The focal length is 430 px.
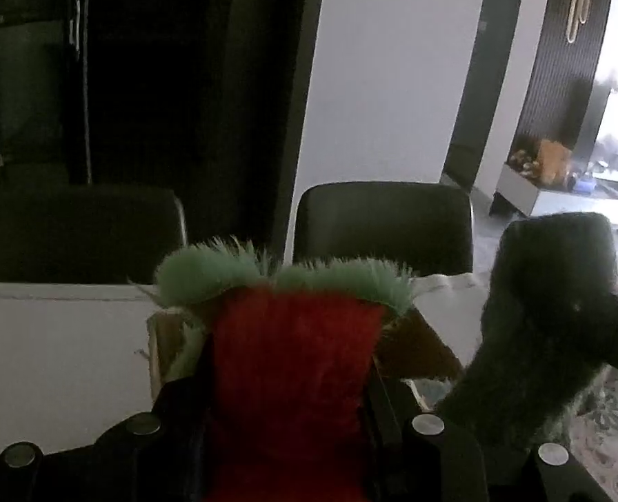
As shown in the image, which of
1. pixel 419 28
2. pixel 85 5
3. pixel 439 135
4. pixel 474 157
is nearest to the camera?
pixel 85 5

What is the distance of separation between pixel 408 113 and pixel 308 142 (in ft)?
1.273

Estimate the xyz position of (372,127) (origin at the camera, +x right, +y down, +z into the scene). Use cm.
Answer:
(22.8, -43.3, 144.4)

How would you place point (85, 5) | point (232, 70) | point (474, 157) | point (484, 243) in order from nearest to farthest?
point (85, 5) < point (232, 70) < point (484, 243) < point (474, 157)

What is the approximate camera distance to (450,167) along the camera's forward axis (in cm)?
331.0

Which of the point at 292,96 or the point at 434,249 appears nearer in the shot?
the point at 434,249

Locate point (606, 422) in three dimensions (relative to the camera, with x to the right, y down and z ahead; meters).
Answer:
(0.431, 0.248, 0.463)

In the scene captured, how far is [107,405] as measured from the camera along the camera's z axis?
39.8 centimetres

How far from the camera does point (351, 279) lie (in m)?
0.114

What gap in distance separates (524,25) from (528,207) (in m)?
1.227

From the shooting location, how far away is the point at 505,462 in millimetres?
73

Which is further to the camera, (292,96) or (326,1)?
(292,96)

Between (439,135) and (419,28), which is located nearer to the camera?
(419,28)

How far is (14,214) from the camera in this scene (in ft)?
1.651

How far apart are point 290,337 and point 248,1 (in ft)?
4.878

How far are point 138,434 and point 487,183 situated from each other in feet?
10.291

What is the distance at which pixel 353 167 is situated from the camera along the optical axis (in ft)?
4.961

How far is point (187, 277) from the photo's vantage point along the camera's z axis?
4.24 inches

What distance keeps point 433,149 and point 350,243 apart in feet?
3.388

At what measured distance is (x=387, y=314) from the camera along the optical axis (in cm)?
11.2

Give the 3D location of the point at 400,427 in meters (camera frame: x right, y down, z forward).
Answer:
(0.020, 0.037, 0.083)

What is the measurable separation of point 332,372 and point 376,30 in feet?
4.534

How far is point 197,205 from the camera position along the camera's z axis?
1.606m
